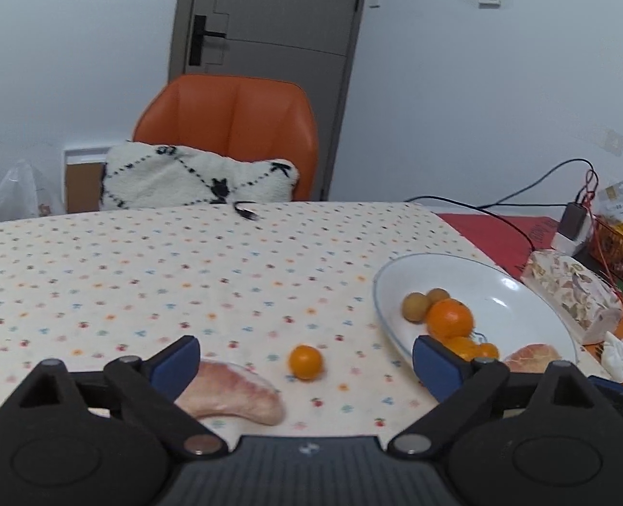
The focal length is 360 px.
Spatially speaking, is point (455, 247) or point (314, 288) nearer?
point (314, 288)

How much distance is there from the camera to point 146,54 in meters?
1.278

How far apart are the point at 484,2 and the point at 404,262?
109.3 centimetres

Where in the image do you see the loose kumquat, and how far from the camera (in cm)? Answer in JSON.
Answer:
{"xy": [306, 362], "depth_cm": 24.7}

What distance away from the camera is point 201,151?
2.644 feet

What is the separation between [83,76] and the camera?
1.198 metres

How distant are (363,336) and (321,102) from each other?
164.7 cm

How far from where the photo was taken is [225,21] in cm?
132.5

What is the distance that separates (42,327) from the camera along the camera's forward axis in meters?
0.236

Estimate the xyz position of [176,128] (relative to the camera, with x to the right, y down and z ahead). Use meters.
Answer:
(-0.350, -0.323, 0.844)

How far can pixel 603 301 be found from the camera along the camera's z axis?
12.44 inches

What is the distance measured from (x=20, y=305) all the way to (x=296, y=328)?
0.263 metres

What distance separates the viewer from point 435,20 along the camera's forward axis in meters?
1.095

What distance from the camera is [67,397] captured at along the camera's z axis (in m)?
0.067

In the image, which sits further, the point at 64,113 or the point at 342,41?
the point at 342,41

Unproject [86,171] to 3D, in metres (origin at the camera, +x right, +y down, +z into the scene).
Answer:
(-0.989, -0.362, 1.319)

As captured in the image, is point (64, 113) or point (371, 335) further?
point (64, 113)

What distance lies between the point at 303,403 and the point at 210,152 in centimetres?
80.0
